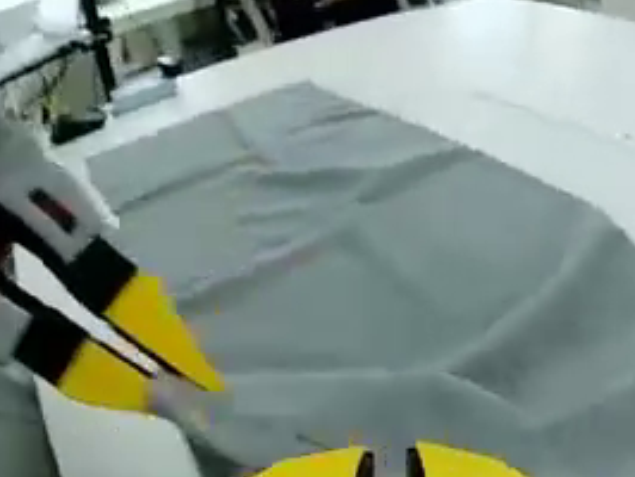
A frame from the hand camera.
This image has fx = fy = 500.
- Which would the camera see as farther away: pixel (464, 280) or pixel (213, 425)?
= pixel (464, 280)
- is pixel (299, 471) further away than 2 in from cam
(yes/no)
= yes
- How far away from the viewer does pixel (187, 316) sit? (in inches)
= 13.7
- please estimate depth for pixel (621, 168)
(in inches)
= 16.4
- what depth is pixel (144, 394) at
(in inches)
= 5.9
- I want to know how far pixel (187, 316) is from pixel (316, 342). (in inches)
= 3.9
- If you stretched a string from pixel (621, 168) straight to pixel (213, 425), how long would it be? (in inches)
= 17.2
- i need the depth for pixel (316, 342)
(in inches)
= 12.2
